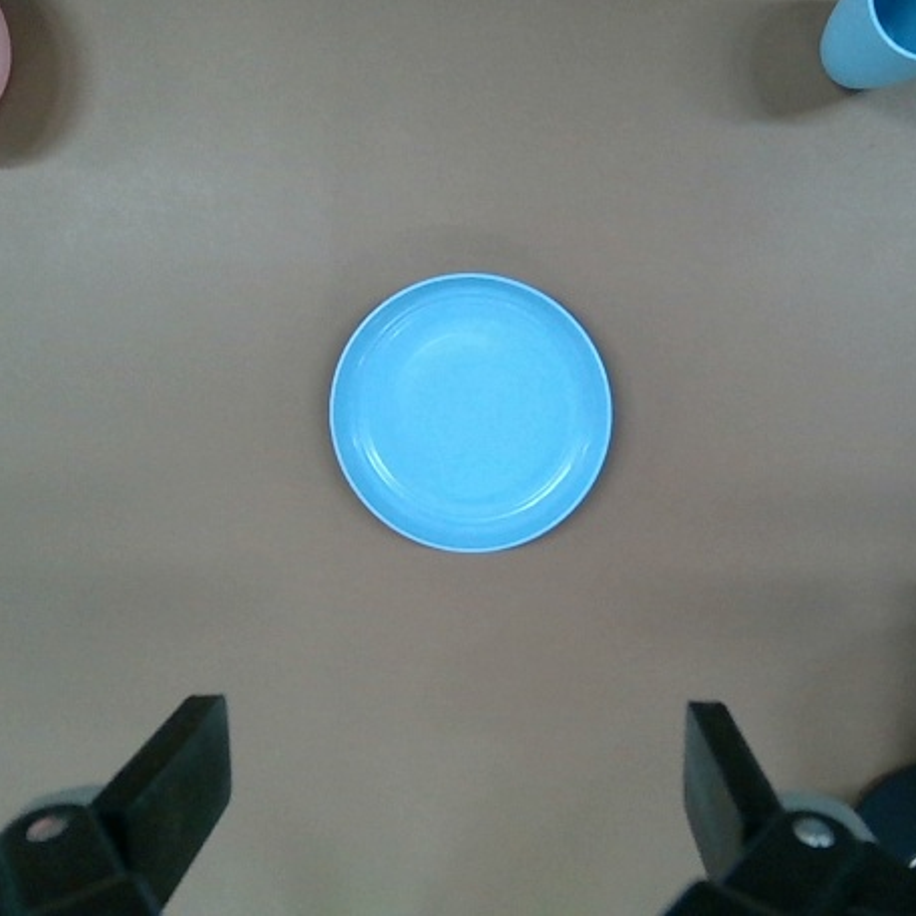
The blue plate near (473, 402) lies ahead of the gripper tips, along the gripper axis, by 41cm.
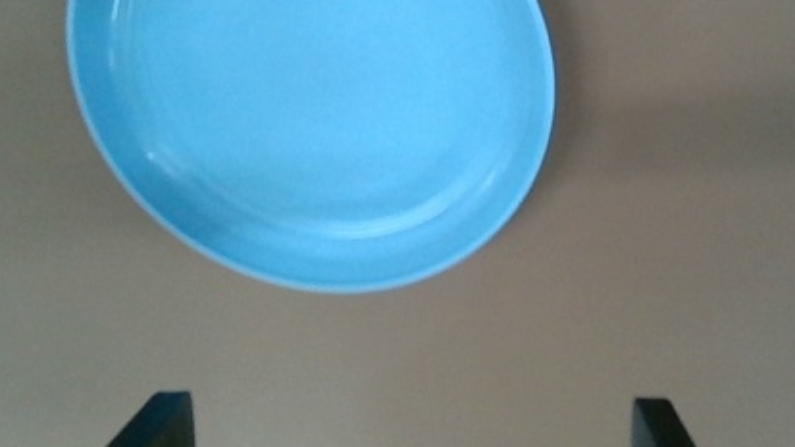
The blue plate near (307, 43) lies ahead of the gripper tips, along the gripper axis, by 16cm.
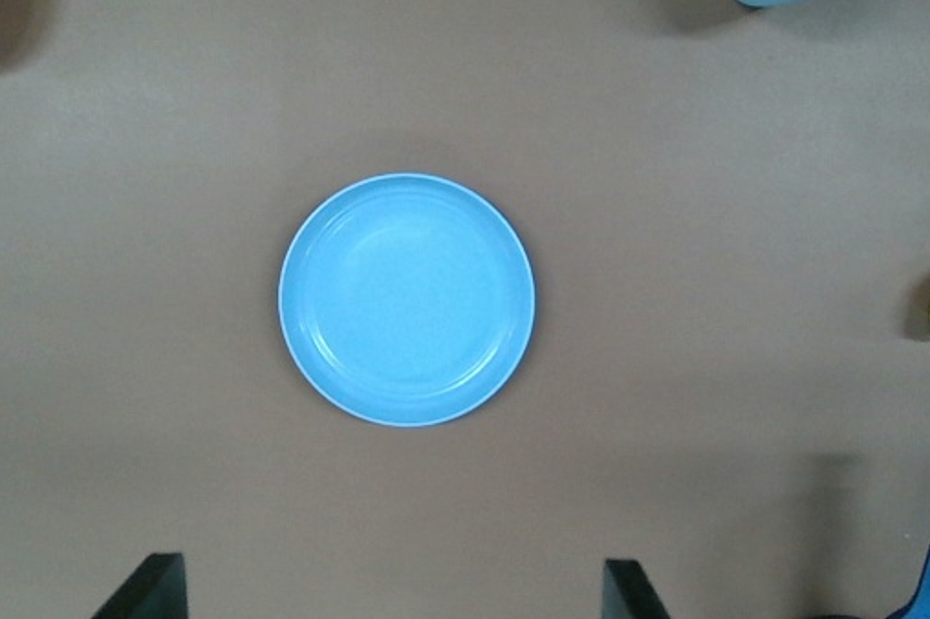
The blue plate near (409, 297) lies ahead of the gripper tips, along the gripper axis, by 41cm.
